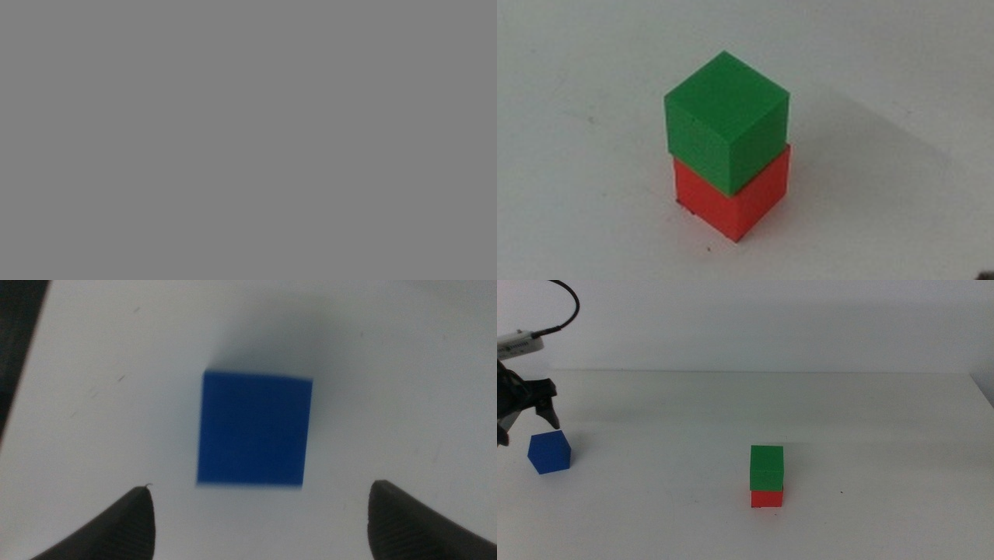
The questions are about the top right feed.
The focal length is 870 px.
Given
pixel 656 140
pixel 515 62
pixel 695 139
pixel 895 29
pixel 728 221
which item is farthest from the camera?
pixel 895 29

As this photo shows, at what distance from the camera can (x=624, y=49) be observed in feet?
2.089

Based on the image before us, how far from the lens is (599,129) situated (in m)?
0.585

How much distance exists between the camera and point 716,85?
1.577ft

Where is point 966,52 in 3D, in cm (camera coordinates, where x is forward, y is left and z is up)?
(65.5, -15.8, 6.4)

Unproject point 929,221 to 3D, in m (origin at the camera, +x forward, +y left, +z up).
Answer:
(0.555, -0.112, -0.050)

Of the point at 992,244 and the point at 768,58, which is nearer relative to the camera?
the point at 992,244

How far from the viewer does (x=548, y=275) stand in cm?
51.2

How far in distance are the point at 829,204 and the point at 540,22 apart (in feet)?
0.863

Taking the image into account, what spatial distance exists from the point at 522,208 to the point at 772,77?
0.202 m

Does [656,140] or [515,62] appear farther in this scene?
[515,62]

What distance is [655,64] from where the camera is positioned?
628 mm

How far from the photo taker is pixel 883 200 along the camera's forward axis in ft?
1.850

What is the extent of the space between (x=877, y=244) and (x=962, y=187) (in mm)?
74

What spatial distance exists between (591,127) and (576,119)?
0.044 ft

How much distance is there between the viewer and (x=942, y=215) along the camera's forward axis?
55.9 cm

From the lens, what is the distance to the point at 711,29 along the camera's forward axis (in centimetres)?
65.4

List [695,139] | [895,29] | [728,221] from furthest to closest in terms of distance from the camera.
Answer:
[895,29] → [728,221] → [695,139]

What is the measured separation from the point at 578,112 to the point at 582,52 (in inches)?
2.32

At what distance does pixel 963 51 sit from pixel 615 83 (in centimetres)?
25.5

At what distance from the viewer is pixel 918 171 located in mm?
581

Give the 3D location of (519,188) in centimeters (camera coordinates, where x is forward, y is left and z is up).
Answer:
(55.1, 14.6, -3.2)

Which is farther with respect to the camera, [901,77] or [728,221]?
[901,77]
